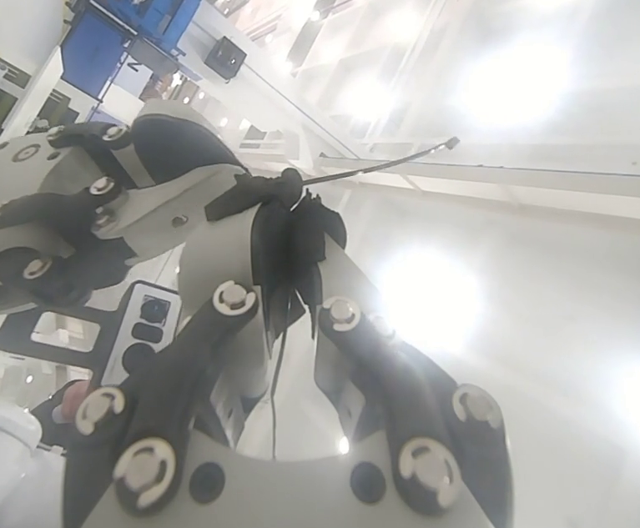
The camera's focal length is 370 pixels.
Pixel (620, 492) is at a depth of 3084 mm.
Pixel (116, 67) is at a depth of 4458 mm.
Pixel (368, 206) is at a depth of 5350 mm.
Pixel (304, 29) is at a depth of 5591 mm.
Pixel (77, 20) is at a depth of 3996 mm.
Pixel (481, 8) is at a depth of 4356 mm.
